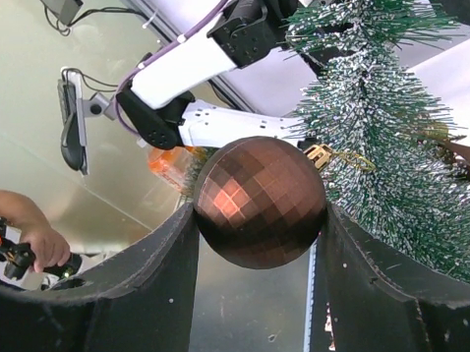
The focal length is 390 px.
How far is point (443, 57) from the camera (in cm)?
72.0
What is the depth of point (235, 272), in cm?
73.1
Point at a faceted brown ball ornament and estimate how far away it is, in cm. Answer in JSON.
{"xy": [259, 202], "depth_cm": 12.7}
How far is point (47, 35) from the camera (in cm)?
121.5
